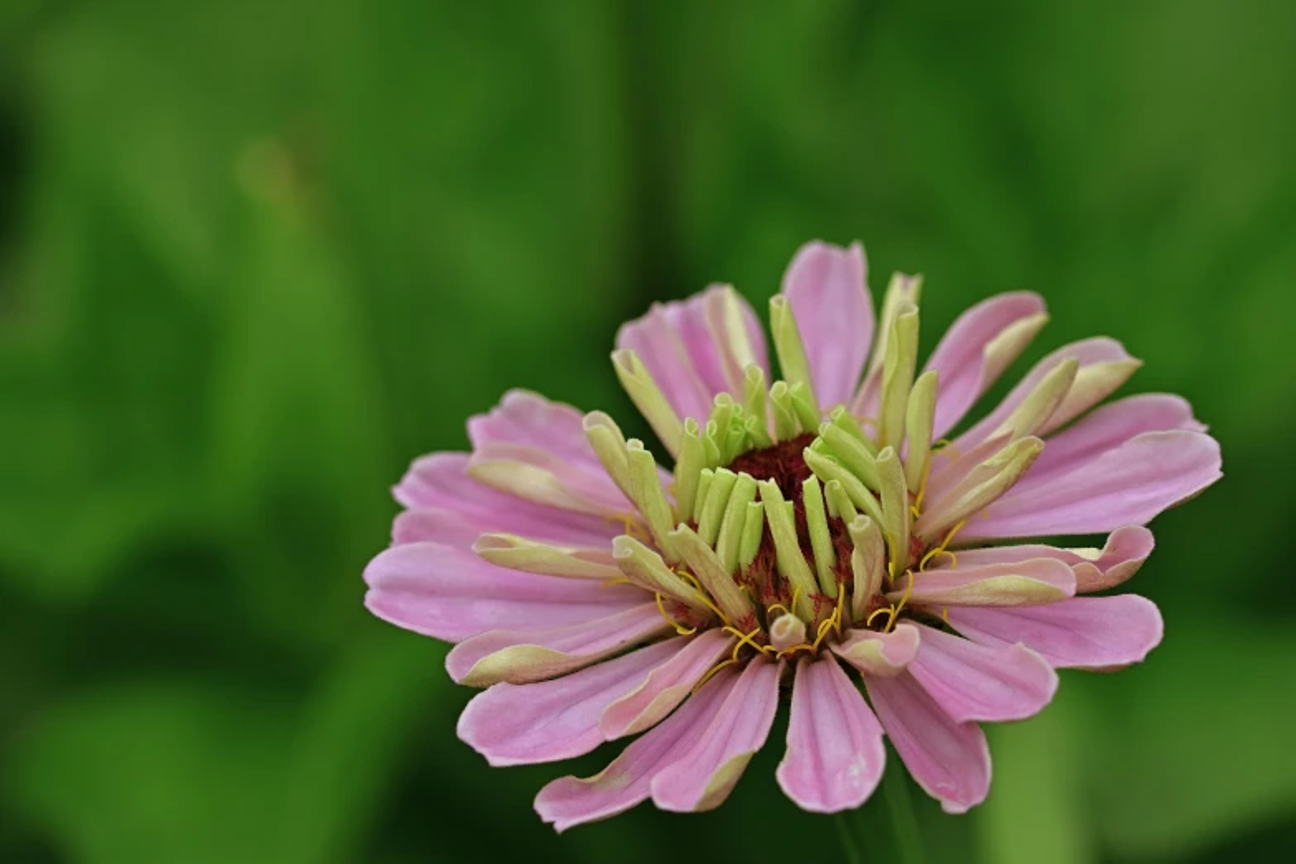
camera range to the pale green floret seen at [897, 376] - 0.180 m
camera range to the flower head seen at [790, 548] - 0.170 m
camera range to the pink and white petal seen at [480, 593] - 0.179 m
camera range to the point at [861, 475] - 0.175 m
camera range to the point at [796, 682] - 0.169 m
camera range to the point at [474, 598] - 0.179 m
